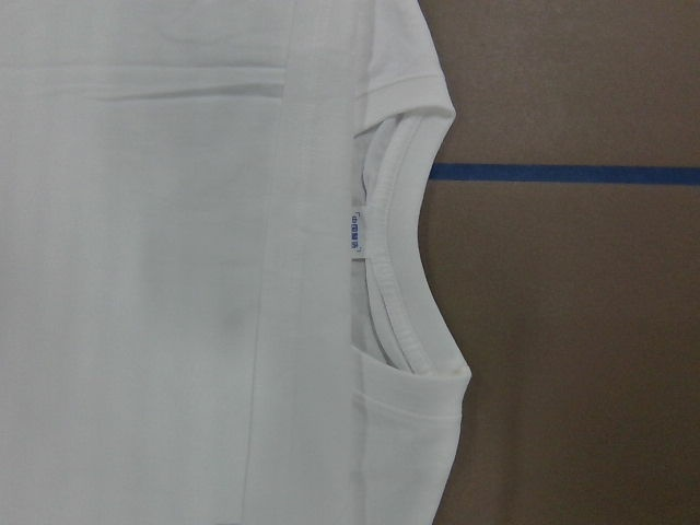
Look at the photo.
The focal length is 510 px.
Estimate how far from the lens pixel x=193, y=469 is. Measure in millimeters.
272 millimeters
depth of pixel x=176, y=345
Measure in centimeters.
28.4 centimeters
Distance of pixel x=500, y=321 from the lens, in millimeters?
274 millimeters
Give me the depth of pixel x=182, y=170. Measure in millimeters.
299 millimeters
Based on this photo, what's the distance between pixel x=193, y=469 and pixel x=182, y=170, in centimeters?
16.9 centimeters
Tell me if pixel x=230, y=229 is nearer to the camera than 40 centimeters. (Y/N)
Y
